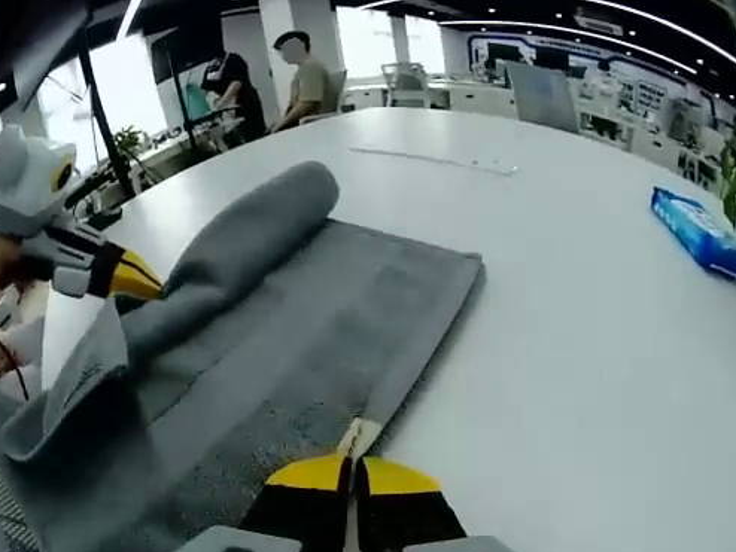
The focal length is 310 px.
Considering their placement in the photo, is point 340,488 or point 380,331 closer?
point 340,488

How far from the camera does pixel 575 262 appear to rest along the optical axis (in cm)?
21.5

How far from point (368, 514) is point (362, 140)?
64.2 centimetres

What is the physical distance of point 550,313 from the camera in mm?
175

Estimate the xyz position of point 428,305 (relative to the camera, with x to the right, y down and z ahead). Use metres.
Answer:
(0.034, 0.017, 0.175)

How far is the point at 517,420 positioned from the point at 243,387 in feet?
0.425

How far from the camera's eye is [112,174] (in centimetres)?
63.3

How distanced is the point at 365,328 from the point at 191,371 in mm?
97

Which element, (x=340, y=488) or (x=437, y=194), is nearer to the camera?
(x=340, y=488)

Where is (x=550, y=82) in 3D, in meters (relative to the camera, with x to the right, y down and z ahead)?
(0.969, -1.044, 1.222)

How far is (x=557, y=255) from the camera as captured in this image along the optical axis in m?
0.226

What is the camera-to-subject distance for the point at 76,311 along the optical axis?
241mm

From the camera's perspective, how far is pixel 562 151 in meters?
0.518

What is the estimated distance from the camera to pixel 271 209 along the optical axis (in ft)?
0.749

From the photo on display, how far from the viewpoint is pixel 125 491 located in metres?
0.082

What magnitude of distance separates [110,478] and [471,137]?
27.87 inches

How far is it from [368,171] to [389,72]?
2875 mm

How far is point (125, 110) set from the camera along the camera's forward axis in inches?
107.58

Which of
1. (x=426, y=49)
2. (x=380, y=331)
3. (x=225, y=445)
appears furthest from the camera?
(x=426, y=49)

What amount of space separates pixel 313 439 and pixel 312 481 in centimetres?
3.4

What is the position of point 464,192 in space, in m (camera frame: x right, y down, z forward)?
(0.109, -0.096, 0.337)

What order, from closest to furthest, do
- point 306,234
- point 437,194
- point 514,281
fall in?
point 514,281 < point 306,234 < point 437,194

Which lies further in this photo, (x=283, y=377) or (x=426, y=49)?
(x=426, y=49)
